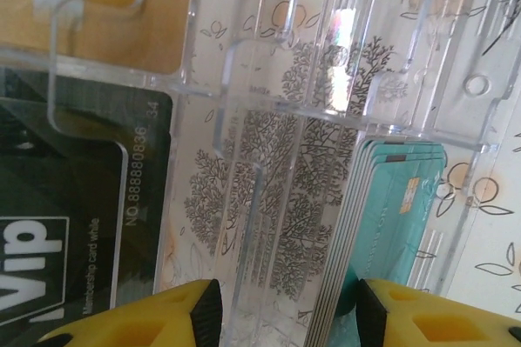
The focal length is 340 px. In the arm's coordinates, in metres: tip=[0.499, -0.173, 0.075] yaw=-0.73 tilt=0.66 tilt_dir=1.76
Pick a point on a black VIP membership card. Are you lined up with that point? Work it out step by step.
Black VIP membership card: pixel (71, 232)
Going straight down, the gripper lands at: (356, 246)
Error right in the picture ≈ -0.039 m
Error up in the picture ≈ 0.021 m
Picture right, in the arm's axes = (cos(yaw), sin(yaw)) = (cos(-0.73), sin(-0.73)) = (0.745, -0.667)
Picture up, in the arm's axes = (-sin(yaw), cos(yaw)) = (0.667, 0.745)
Move = error right * picture right + error up * picture up = -0.039 * (0.745, -0.667) + 0.021 * (0.667, 0.745) = (-0.015, 0.042) m
New position = tip + move = (0.499, -0.173) + (-0.015, 0.042) = (0.484, -0.131) m
Distance to move = sqrt((-0.015)^2 + 0.042^2) = 0.045 m
Lined up (within 0.02 m)? 0.045 >= 0.02, so no
